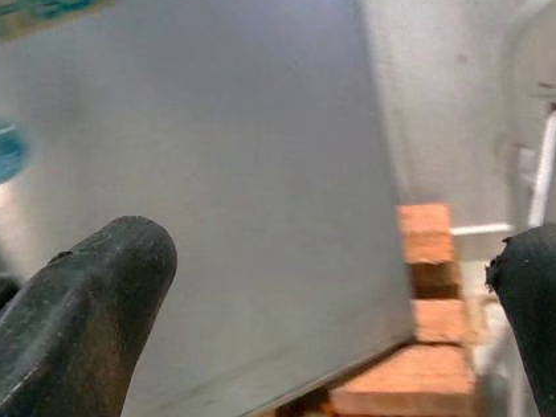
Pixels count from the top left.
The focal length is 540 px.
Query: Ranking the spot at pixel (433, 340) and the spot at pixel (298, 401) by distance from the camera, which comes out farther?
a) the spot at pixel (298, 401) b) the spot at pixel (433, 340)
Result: a
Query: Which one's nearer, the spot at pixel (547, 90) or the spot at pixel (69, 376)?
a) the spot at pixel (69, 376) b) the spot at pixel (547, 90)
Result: a
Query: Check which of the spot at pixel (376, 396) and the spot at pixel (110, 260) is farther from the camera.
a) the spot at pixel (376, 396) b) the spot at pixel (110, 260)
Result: a
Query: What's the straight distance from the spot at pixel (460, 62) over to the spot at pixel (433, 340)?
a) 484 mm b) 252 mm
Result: a
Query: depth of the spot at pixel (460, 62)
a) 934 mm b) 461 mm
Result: a
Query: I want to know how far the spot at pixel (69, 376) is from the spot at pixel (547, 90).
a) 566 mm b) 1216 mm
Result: a
